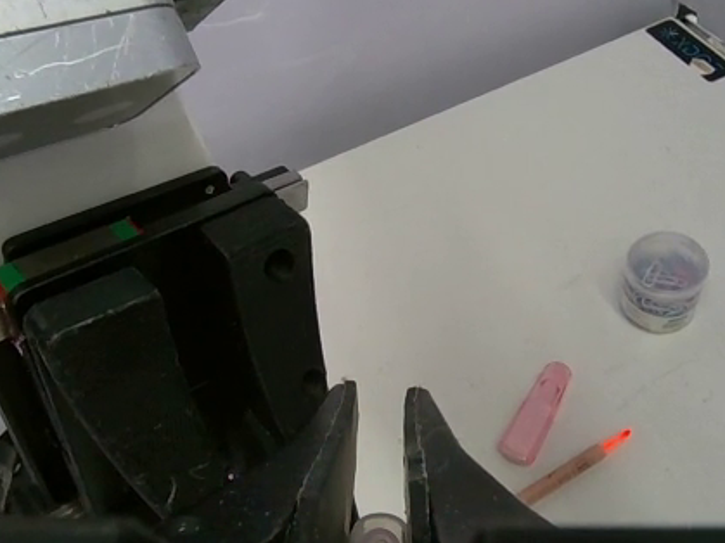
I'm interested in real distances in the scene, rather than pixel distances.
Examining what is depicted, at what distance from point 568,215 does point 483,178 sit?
84mm

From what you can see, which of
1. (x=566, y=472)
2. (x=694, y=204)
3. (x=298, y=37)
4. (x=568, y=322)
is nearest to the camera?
(x=566, y=472)

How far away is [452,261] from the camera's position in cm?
55.7

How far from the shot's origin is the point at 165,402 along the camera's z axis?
128mm

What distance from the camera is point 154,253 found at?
132mm

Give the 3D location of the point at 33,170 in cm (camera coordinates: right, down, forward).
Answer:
(-5.7, -1.7, 12.2)

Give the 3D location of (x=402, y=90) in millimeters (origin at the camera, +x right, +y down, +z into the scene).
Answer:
(44, -193, 745)

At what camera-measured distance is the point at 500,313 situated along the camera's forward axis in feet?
1.703

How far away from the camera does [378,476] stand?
463 mm

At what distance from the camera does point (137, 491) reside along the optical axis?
130 mm

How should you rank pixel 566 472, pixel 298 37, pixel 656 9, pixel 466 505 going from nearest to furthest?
pixel 466 505 → pixel 566 472 → pixel 298 37 → pixel 656 9

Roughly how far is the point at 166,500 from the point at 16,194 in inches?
2.43

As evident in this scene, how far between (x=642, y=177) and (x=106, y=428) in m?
0.538

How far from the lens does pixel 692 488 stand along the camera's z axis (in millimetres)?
411

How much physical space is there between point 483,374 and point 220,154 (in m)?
0.379

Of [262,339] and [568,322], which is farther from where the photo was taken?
[568,322]

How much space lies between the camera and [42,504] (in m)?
0.160

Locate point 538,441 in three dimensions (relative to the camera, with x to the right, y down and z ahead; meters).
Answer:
(0.121, 0.117, 0.451)

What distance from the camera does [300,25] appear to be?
0.652 meters

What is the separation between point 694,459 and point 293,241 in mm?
386

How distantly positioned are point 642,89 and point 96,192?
1.991 feet

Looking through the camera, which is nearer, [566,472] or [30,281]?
[30,281]

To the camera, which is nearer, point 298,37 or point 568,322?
point 568,322
